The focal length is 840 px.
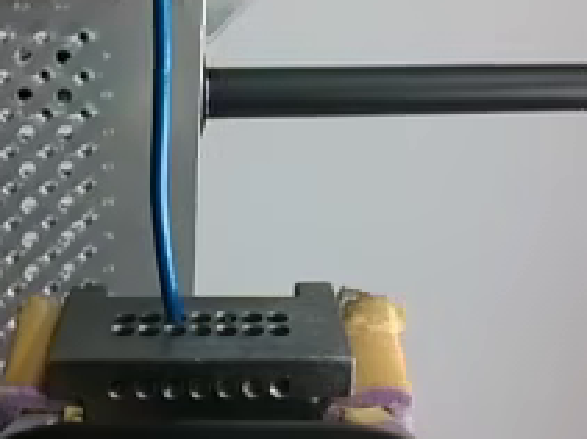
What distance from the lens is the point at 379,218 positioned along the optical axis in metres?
1.302

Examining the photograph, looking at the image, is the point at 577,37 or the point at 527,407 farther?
the point at 527,407

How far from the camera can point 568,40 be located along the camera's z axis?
1.259 m

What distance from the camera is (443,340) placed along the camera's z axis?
4.633 ft

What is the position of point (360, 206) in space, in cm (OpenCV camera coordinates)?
(10.0, -1.9, 128.8)

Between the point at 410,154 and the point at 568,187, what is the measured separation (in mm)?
273

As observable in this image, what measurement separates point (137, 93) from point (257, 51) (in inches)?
28.94

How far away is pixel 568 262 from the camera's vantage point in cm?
141.7

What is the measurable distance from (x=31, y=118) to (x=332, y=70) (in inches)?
7.11

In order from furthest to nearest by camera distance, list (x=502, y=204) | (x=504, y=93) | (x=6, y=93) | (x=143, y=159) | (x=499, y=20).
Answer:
(x=502, y=204) > (x=499, y=20) > (x=504, y=93) > (x=143, y=159) > (x=6, y=93)

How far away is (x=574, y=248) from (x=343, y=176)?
0.417 m

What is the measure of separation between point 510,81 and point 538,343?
3.335 feet

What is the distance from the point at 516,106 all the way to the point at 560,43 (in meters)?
0.789

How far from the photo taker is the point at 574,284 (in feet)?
4.715

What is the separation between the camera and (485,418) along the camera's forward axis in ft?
4.894

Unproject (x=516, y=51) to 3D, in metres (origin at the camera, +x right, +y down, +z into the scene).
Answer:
(0.316, -0.241, 1.242)

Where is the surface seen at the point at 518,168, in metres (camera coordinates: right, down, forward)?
(0.341, -0.079, 1.329)

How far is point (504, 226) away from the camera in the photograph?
136.2 centimetres

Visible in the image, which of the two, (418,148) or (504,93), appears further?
(418,148)

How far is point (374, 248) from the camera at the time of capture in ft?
4.331

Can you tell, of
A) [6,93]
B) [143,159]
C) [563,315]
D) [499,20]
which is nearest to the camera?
[6,93]

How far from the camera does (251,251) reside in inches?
50.11

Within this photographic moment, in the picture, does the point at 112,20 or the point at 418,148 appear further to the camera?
the point at 418,148
